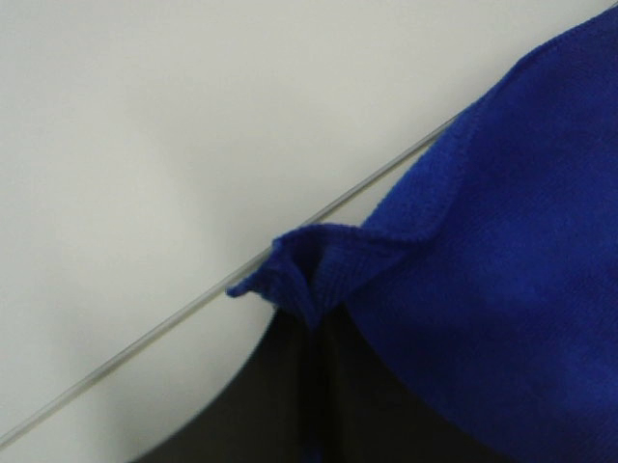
Input: Which of the two, the spot at pixel (357, 175) or the spot at pixel (309, 59), is further from the camera?
Output: the spot at pixel (309, 59)
Input: Depth of the spot at pixel (546, 298) from the viewer?
Output: around 16.2 centimetres
Input: Compute the depth of the spot at pixel (420, 338) in camera coordinates.
Output: around 15.9 centimetres
